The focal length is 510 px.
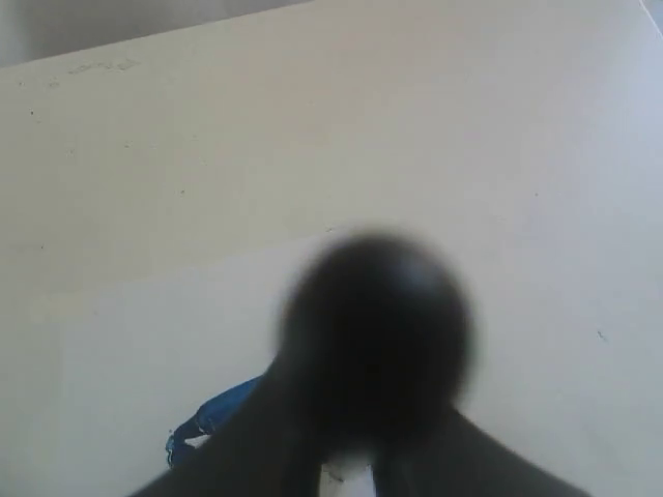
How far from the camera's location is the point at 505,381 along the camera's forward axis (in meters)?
0.294

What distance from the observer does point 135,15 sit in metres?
0.567

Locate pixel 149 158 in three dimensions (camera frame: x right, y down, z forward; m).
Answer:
(-0.148, -0.055, 0.419)

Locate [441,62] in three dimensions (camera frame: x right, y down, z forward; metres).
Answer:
(0.090, -0.132, 0.414)

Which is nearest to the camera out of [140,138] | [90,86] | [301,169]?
[301,169]

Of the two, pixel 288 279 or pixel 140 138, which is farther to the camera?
pixel 140 138

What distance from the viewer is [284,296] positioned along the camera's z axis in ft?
1.119

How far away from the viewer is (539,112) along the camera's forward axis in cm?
37.5

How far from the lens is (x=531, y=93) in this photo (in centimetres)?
38.4

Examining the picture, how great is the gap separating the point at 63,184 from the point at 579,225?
390 millimetres

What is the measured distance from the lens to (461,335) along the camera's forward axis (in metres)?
0.310

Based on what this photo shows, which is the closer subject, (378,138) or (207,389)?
(207,389)

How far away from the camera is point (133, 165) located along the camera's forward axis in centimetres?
41.9

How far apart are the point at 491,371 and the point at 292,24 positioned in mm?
340

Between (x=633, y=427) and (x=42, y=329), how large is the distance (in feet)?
1.228

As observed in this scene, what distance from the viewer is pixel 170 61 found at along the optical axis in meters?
0.469

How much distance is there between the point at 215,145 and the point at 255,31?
0.418 ft

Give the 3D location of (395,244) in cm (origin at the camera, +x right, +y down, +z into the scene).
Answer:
(4.4, 1.2, 34.5)

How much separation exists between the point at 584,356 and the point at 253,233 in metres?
0.225

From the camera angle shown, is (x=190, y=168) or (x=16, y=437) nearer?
(x=16, y=437)

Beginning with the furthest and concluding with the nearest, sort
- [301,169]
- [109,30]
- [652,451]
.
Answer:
[109,30] > [301,169] > [652,451]

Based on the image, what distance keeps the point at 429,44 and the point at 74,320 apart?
34.6 cm

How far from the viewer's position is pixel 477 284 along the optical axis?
32.3 centimetres
